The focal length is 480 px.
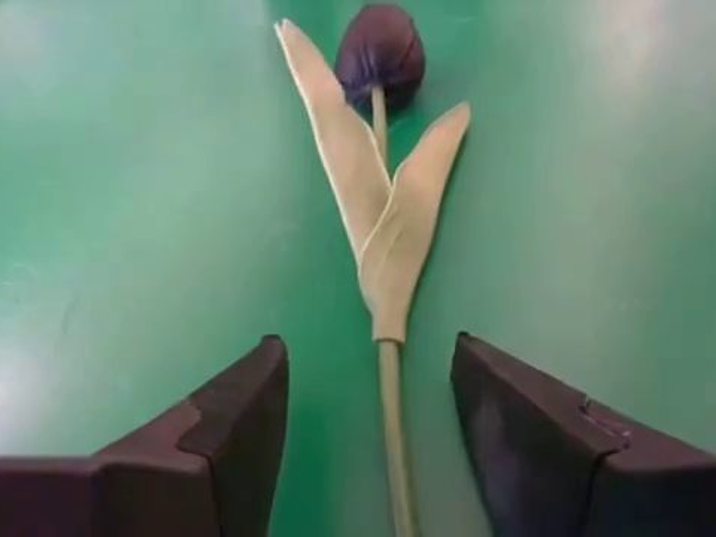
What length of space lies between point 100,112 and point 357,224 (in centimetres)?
17.7

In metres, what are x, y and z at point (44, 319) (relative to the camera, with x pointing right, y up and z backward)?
(-0.098, -0.016, -0.144)

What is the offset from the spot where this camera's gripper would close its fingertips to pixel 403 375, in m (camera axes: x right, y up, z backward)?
(0.007, -0.005, -0.005)

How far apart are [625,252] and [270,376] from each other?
0.099m

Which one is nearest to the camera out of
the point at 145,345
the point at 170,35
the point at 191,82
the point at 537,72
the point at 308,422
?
the point at 308,422

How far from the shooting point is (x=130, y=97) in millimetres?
247

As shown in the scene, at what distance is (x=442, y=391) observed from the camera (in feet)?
0.361

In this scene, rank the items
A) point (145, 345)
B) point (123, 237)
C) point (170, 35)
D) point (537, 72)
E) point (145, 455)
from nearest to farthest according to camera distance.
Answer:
point (145, 455) < point (145, 345) < point (123, 237) < point (537, 72) < point (170, 35)

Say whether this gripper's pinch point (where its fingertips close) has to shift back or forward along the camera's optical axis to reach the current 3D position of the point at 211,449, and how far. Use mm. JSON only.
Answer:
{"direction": "back", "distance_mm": 52}

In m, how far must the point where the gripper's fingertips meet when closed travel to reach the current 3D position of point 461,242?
0.049

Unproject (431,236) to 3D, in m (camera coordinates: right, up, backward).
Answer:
(0.021, 0.009, -0.140)

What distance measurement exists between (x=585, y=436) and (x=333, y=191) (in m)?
0.116

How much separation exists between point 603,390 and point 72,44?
15.12 inches

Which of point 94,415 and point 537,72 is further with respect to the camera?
point 537,72

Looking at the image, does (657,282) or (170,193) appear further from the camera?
(170,193)

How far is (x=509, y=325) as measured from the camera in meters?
0.120

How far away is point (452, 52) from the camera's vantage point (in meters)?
0.220

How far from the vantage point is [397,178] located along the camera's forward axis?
154 mm

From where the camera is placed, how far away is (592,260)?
0.130 metres

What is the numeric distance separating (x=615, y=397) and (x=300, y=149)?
5.29 inches

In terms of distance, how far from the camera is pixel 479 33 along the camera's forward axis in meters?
0.230

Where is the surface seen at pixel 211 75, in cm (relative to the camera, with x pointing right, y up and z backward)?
(-7.7, 10.1, -24.9)

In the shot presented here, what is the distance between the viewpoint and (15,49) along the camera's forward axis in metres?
0.342

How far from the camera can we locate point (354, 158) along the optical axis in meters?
0.168

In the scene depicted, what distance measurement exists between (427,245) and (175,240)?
85mm

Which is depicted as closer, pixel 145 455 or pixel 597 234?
pixel 145 455

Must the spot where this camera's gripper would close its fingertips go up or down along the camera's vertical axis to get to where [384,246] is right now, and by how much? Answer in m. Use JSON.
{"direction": "up", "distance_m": 0.026}
